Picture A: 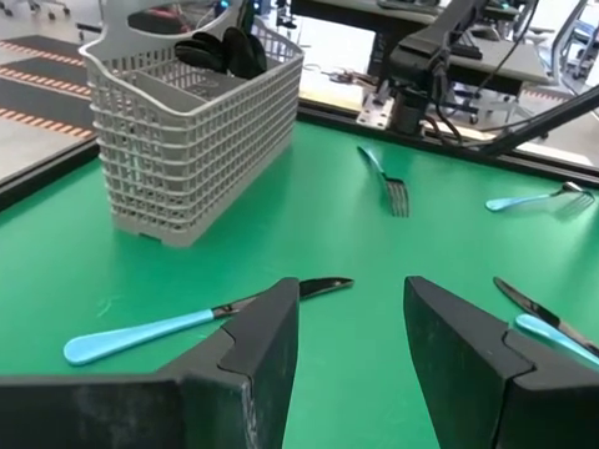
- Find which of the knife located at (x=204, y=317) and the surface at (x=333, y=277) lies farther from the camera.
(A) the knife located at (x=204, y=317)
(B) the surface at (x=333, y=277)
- B
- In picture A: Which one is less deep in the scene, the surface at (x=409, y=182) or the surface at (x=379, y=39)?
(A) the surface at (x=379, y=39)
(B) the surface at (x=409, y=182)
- B
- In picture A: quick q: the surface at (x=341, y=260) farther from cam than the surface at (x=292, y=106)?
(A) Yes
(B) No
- B
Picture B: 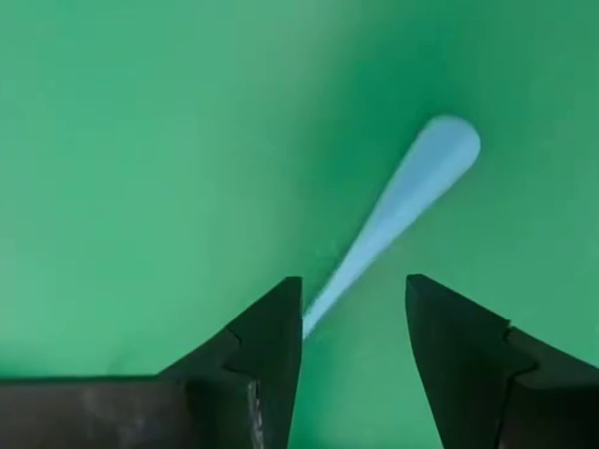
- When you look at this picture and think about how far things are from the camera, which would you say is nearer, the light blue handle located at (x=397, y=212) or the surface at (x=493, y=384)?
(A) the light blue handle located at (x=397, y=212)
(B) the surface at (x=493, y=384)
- B
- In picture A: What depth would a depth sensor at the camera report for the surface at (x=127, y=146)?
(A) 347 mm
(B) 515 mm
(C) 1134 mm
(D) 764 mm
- A
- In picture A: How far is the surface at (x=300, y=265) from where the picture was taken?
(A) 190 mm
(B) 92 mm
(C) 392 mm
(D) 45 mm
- C
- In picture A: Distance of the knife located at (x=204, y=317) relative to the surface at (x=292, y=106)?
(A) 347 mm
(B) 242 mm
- A
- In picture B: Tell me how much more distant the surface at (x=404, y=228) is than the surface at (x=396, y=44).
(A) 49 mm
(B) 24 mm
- B
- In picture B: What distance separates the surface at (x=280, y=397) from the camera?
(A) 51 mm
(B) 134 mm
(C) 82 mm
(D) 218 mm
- C
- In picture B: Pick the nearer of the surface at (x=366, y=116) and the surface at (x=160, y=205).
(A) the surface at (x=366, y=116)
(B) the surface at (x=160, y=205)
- A
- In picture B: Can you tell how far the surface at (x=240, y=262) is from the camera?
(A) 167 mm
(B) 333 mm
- A
